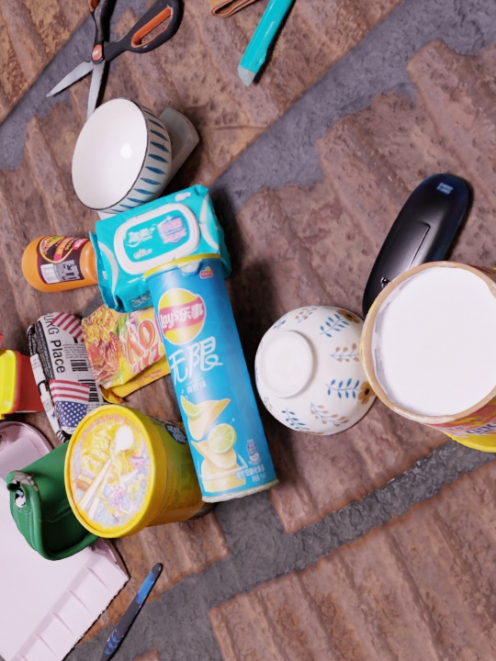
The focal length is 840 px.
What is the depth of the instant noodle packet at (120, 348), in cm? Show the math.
Edges: (101, 305), (125, 397)
Real span parallel to the image plane ≈ 9.9 cm
Span in the image = sqrt((125 - 101)^2 + (397 - 305)^2) = 95 px
Distance from the camera = focal length * real span / span in the image = 840 * 9.9 / 95 = 87.5 cm
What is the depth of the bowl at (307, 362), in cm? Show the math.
Edges: (315, 305), (316, 434)
Real span parallel to the image plane ≈ 11.0 cm
Span in the image = sqrt((316 - 315)^2 + (434 - 305)^2) = 129 px
Distance from the camera = focal length * real span / span in the image = 840 * 11.0 / 129 = 71.6 cm
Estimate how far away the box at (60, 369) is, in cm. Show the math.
Edges: (40, 316), (73, 432)
Real span parallel to the image plane ≈ 13.3 cm
Span in the image = sqrt((73 - 40)^2 + (432 - 316)^2) = 121 px
Distance from the camera = focal length * real span / span in the image = 840 * 13.3 / 121 = 92.3 cm
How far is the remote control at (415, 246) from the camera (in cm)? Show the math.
Edges: (436, 174), (366, 314)
Real span parallel to the image plane ≈ 12.6 cm
Span in the image = sqrt((436 - 366)^2 + (314 - 174)^2) = 157 px
Distance from the camera = focal length * real span / span in the image = 840 * 12.6 / 157 = 67.4 cm
